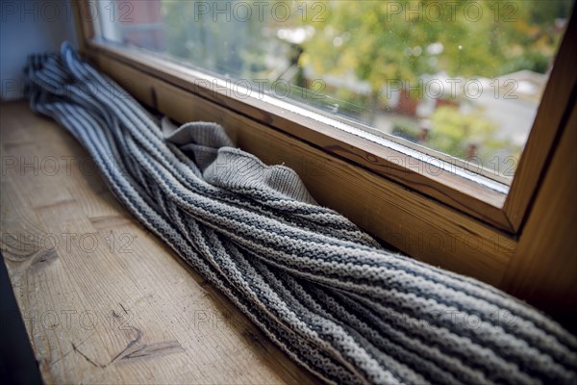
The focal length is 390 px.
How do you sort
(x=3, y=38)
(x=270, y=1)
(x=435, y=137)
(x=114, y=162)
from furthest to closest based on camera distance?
(x=3, y=38)
(x=270, y=1)
(x=114, y=162)
(x=435, y=137)

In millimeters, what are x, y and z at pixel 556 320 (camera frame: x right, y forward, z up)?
(242, 355, -116)

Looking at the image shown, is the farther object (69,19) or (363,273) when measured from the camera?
(69,19)

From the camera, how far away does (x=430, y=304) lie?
0.34 meters

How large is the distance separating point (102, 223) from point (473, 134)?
2.72ft

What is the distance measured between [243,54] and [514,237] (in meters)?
1.00

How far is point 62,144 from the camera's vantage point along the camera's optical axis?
859mm

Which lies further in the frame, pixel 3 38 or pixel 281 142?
pixel 3 38

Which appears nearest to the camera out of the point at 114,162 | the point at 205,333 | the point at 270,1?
the point at 205,333

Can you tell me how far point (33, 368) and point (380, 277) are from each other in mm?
732

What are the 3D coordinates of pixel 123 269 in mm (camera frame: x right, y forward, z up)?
(-211, 502, -99)

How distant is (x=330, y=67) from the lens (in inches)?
59.7

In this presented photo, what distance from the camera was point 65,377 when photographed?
0.37m

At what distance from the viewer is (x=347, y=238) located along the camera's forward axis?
0.45m

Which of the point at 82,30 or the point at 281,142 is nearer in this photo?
the point at 281,142

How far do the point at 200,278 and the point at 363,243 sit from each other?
21 centimetres

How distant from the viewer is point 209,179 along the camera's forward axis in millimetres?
559

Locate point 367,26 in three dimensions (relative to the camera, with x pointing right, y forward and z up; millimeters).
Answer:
(240, 1188, 501)

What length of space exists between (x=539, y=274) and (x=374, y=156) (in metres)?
0.20

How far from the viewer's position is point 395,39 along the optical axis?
36.1 inches

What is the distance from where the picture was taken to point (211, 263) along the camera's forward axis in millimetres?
487

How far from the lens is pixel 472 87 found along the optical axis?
62 centimetres

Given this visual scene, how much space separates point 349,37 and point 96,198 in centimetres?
114
